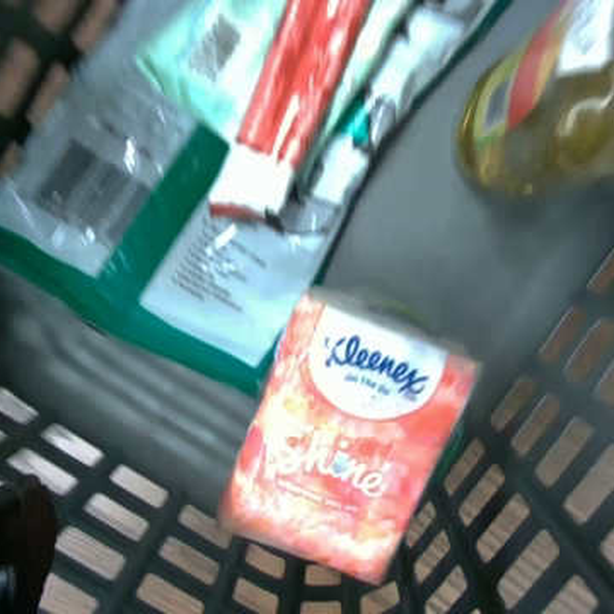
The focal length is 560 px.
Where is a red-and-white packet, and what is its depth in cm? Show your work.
Location: (369, 386)
Edges: (294, 553), (396, 320)
Size in the image = √((396 - 294)² + (553 - 320)²) = 254 px
True size ≈ 7.4 cm
Depth = focal length × true size / size in the image = 560 × 7.4 / 254 = 16.3 cm
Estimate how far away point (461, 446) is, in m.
0.26
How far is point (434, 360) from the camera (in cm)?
15.2
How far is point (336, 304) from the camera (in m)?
0.15
